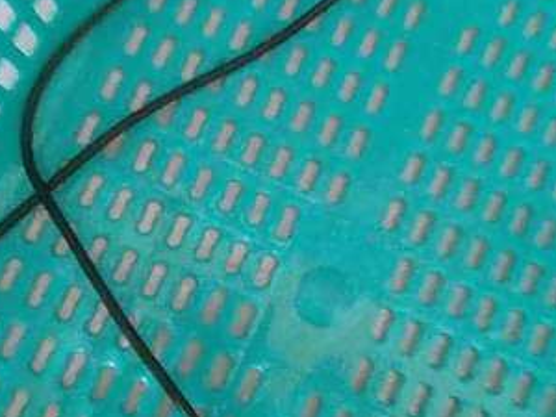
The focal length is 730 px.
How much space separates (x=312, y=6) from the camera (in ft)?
0.711

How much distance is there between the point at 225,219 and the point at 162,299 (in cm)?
2.8

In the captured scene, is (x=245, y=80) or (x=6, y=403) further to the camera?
(x=245, y=80)

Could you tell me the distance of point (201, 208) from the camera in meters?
0.206

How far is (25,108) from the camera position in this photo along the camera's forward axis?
0.201 meters

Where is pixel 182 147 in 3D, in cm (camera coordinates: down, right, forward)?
(-1.7, -2.7, 20.8)

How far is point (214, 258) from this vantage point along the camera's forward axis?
0.204 metres

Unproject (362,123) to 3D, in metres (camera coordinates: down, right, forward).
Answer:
(-0.025, 0.025, 0.214)

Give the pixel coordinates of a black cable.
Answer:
(112,304)

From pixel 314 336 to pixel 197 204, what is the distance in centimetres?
4.9

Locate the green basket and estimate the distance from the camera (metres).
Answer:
(319, 295), 0.205 metres

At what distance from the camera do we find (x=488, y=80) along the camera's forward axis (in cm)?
22.0

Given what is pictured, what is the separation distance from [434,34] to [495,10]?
2.2cm

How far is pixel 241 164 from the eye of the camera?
20.9cm

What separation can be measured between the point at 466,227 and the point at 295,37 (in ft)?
0.247

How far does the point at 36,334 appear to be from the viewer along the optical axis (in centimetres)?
19.7

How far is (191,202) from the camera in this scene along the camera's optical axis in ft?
0.676
